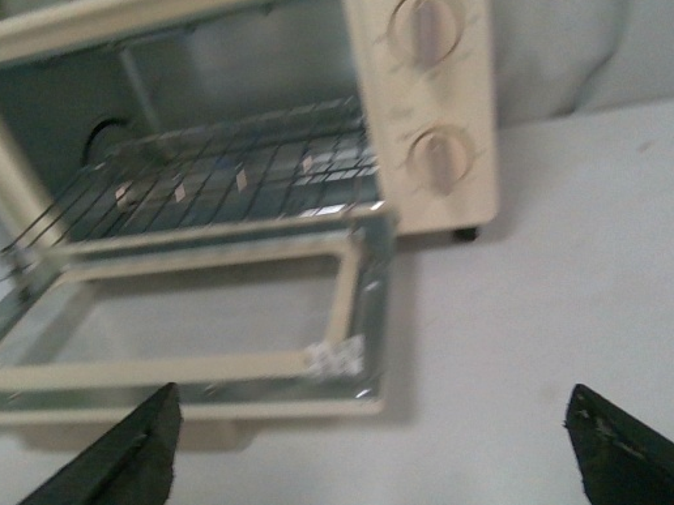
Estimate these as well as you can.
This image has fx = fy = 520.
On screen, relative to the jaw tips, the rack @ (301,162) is higher.
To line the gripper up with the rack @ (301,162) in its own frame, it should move 26 mm to the left and 64 mm down.
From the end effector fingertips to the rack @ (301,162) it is 361 mm.
